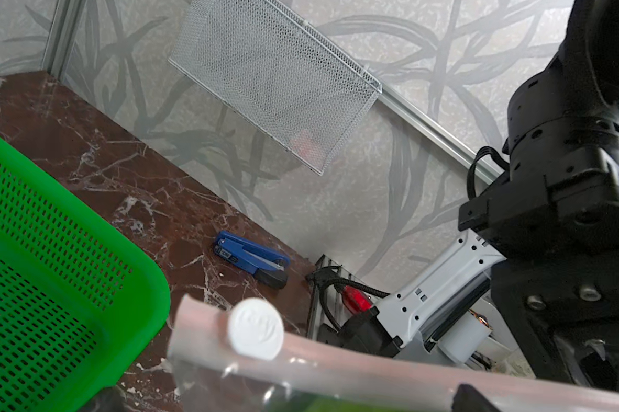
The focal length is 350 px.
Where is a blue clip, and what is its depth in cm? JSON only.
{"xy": [255, 259], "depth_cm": 65.3}
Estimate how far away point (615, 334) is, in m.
0.146
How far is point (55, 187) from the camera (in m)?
0.408
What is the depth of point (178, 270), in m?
0.563
